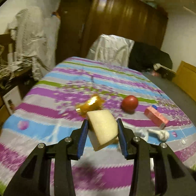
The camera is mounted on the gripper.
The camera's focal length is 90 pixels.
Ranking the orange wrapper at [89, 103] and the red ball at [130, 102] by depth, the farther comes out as the red ball.
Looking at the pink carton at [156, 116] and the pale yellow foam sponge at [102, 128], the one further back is the pink carton.
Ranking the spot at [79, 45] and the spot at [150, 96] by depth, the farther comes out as the spot at [79, 45].
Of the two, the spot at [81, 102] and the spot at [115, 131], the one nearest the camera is the spot at [115, 131].
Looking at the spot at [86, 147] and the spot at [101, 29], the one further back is the spot at [101, 29].
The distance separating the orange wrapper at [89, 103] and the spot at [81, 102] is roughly 2.1 inches.
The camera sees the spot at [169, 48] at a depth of 58.4 inches.
